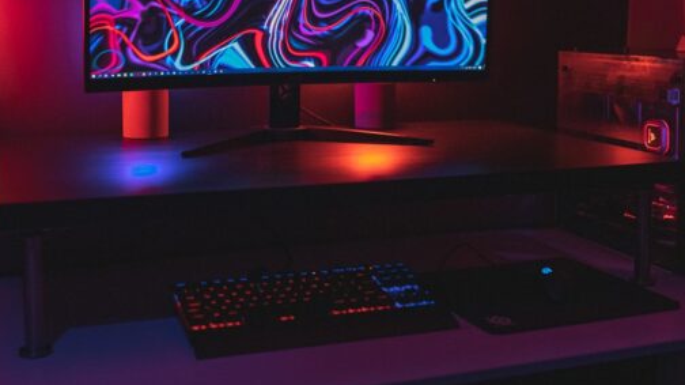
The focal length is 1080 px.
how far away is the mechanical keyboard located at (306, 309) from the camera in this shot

1.57 m.

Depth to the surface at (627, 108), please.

2.01 m.

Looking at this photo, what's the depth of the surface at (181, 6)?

1.79 m.

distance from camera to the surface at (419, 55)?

1.95 m.

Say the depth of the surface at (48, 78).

1.98 m.

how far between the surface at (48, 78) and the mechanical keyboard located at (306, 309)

0.72 m.

